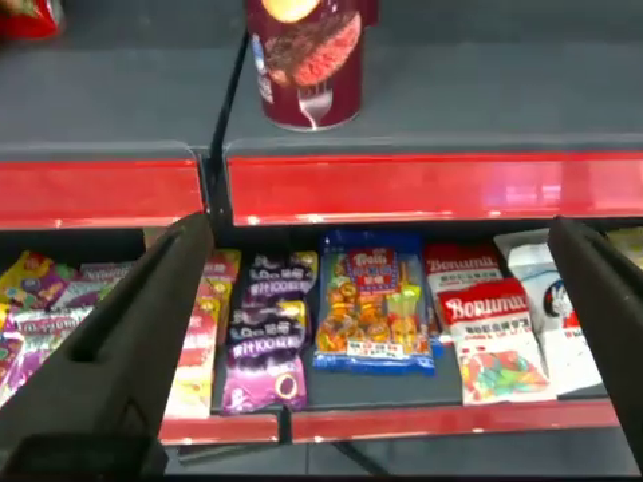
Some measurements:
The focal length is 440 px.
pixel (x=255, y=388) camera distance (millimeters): 568
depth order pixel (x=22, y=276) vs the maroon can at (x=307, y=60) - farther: pixel (x=22, y=276)
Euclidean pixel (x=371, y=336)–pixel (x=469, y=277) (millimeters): 183
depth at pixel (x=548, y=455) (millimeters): 869
